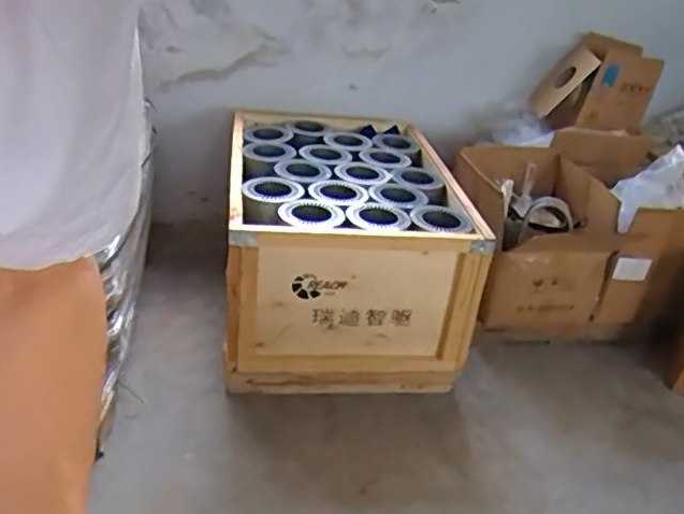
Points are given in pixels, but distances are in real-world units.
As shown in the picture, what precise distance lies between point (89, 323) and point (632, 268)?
5.728 ft

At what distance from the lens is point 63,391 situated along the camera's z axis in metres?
0.336

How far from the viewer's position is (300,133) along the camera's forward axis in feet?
6.384

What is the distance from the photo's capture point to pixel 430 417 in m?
1.659

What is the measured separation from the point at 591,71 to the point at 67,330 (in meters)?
1.927

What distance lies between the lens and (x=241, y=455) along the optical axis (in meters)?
1.525

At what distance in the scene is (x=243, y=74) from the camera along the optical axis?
6.942 feet

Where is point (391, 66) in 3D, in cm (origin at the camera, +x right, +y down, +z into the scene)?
(16.3, -63.1, 214.1)

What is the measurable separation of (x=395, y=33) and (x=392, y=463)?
133.0cm

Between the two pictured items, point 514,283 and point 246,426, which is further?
point 514,283

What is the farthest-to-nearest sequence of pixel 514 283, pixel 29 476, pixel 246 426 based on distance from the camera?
pixel 514 283 → pixel 246 426 → pixel 29 476

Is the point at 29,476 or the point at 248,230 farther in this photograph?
the point at 248,230

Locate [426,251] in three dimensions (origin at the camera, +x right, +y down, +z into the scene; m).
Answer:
(0.191, -0.013, 1.458)

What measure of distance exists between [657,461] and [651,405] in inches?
8.91

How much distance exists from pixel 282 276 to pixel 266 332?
0.161 m

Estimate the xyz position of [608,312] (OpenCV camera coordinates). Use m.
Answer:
(0.797, 0.165, 1.937)

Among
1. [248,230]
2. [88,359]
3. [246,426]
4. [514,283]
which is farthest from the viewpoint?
[514,283]

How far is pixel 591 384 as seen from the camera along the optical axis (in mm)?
1881

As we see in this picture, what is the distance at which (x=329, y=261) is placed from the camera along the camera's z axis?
4.767 feet

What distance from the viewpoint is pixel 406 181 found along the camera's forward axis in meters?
1.726

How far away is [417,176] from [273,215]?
46.7 centimetres

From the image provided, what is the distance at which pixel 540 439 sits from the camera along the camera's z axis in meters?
1.667

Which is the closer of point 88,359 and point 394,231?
point 88,359
